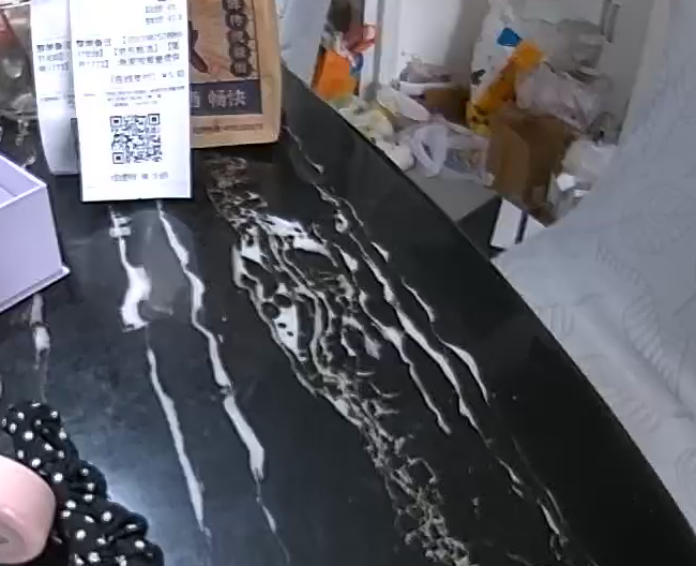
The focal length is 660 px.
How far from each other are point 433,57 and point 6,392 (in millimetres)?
2201

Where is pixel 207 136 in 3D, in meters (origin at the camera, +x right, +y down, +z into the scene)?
(-0.097, -0.107, 0.462)

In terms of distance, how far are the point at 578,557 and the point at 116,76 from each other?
371 mm

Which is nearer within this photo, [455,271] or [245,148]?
[455,271]

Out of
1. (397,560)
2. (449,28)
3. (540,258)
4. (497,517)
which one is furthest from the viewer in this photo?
(449,28)

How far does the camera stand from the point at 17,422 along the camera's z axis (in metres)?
0.23

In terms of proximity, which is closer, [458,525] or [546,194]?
[458,525]

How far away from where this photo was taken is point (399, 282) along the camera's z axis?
1.225 ft

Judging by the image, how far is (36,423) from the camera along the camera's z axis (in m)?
0.23

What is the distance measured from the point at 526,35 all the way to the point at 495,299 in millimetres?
1926

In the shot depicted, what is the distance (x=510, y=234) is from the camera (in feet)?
5.16

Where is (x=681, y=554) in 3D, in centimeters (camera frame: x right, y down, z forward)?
(16.1, 11.0, 25.7)

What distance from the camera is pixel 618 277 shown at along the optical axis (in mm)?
807

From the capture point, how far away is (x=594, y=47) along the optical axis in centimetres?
207.9

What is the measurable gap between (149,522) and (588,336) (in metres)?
0.67

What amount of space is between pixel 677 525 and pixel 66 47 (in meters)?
0.44

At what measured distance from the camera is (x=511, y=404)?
31.2 cm

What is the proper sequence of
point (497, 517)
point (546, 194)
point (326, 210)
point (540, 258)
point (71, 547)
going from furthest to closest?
point (546, 194) > point (540, 258) > point (326, 210) > point (497, 517) > point (71, 547)

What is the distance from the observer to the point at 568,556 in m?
0.25

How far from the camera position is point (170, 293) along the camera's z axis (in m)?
0.34

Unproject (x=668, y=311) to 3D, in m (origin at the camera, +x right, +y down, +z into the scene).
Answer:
(0.402, 0.018, 0.749)

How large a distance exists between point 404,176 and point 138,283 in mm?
217

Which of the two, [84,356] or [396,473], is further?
[84,356]
